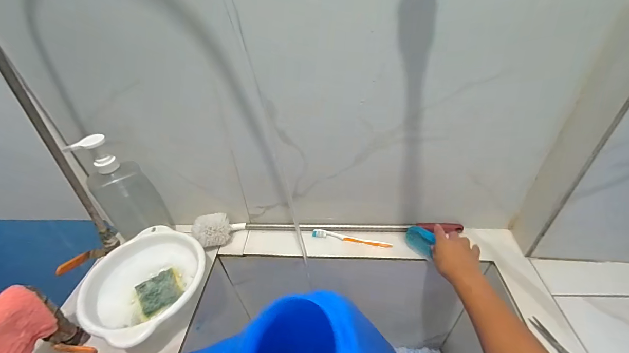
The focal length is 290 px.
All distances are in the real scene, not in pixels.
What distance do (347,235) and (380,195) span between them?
0.12 m

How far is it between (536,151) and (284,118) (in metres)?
0.47

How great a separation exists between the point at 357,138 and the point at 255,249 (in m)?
0.34

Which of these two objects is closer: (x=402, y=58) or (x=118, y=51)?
(x=402, y=58)

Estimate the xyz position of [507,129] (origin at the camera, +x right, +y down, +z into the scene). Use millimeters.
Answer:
(352, -86, 533)

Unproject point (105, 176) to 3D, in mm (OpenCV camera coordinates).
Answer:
(-378, 0, 527)

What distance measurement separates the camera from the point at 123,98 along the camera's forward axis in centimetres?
53.3

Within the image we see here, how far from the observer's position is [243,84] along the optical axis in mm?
493

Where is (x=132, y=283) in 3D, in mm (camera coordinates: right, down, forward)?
(-332, 195, 533)

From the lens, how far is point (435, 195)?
61.4cm

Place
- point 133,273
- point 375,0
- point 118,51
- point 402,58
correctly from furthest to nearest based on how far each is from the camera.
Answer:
point 133,273
point 118,51
point 402,58
point 375,0

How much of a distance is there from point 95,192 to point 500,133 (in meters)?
0.74

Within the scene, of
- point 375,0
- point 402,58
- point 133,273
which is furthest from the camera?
point 133,273

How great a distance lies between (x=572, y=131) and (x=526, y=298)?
0.993 feet

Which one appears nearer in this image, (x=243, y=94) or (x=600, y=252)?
(x=243, y=94)

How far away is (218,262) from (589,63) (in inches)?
29.73

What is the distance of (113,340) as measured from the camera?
432mm

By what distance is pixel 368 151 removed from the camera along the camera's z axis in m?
0.56

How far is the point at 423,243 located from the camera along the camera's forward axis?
60.2cm

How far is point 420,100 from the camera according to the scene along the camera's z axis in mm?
489

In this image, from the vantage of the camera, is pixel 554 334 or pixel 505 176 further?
pixel 505 176

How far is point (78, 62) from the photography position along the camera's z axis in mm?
487

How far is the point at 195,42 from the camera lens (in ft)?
1.56
